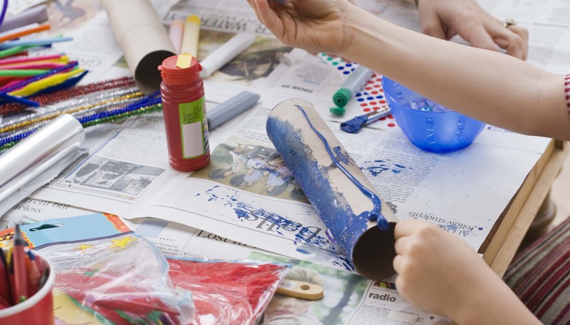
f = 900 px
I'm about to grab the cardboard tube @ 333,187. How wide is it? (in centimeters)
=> Best guess: 6.9cm.
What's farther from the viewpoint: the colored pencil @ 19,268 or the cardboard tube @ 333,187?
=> That's the cardboard tube.
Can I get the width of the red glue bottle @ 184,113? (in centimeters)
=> Best guess: 5.4cm.
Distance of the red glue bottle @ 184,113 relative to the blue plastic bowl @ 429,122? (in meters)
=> It's about 0.327m.
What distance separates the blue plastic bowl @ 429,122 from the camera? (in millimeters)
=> 1211mm, roughly.
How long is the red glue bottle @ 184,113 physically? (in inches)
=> Roughly 5.9in at its longest.
